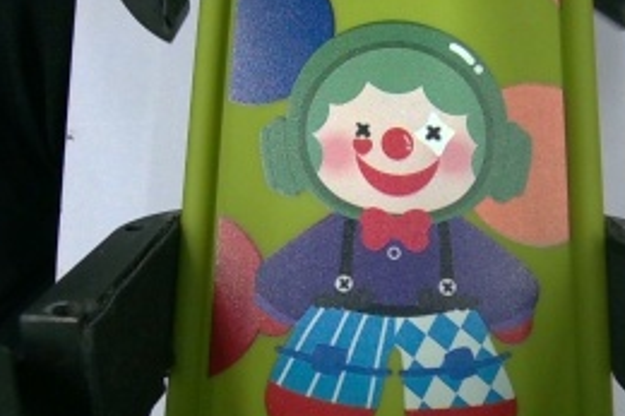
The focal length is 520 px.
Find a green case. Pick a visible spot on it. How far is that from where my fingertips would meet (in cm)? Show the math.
Where the fingertips would meet: at (375, 232), depth ≈ 11.2 cm
Green case: at (393, 340), depth ≈ 7.9 cm
Ahead = object depth - fingertip depth = 7.9 - 11.2 = -3.3 cm
Right of the fingertips ≈ 0.0 cm
Down from the fingertips ≈ 1.4 cm
Distance = sqrt(ahead^2 + right^2 + down^2) = sqrt((-3.3)^2 + 0.0^2 + 1.4^2) = 3.6 cm
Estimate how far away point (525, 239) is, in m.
0.081
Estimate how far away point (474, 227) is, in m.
0.081
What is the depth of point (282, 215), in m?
0.082
